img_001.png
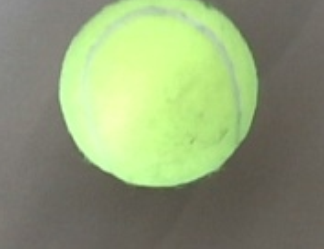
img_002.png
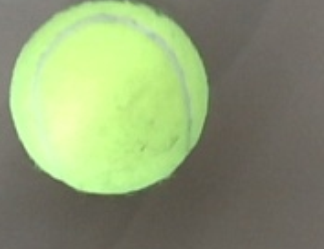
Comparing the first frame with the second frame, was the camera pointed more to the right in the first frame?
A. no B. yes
A
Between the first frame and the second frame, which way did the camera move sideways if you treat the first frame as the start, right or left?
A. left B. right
B
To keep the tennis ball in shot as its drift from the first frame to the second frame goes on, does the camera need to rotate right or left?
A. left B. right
A
